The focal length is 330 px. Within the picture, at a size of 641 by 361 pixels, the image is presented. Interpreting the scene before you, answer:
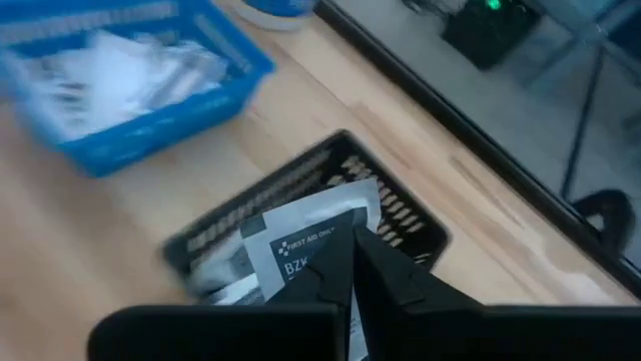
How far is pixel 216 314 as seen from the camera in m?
0.035

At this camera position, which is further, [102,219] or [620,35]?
[620,35]

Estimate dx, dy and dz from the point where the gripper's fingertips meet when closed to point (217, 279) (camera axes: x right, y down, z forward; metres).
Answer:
(-0.063, 0.030, 0.055)

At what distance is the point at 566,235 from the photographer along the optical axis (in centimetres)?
34.8

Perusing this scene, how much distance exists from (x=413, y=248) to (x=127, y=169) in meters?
0.195

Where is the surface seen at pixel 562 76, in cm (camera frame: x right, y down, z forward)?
(220.5, -96.9, 295.0)

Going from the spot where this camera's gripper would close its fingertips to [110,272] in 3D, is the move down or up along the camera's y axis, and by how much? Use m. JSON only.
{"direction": "down", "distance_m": 0.031}

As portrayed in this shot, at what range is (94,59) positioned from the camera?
0.746ft

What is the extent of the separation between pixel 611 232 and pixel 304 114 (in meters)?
0.360

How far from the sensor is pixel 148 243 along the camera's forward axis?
192 millimetres

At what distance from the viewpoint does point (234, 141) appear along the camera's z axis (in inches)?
10.01

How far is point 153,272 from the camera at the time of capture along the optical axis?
0.185 m

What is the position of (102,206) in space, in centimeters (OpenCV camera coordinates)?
(-13.1, 1.4, 19.3)

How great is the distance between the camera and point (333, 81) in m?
0.345

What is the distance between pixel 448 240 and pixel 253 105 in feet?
0.623

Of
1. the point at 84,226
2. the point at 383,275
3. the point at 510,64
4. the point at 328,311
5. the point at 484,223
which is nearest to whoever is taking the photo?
the point at 328,311

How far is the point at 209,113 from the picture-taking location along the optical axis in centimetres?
23.8

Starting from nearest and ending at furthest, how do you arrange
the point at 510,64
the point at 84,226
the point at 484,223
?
the point at 84,226
the point at 484,223
the point at 510,64

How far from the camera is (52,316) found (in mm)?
158

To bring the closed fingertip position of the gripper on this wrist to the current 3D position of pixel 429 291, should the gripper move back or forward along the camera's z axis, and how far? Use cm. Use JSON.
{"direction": "back", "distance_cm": 4.6}

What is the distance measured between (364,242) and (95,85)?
224 millimetres

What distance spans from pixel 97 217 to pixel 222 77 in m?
0.138

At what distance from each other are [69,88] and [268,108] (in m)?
0.142

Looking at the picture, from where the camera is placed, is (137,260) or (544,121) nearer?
(137,260)

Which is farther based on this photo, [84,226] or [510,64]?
[510,64]

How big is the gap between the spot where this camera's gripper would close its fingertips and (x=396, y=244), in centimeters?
12.6

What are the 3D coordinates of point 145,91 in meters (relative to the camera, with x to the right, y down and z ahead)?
(-0.122, -0.063, 0.225)
